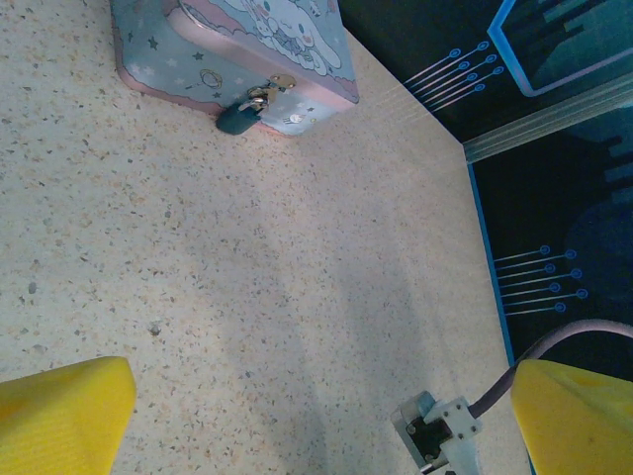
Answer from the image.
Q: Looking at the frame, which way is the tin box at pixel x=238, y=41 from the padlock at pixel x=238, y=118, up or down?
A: Up
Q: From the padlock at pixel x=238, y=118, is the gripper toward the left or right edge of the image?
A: Right
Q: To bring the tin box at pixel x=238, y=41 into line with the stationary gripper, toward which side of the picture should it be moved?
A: Right
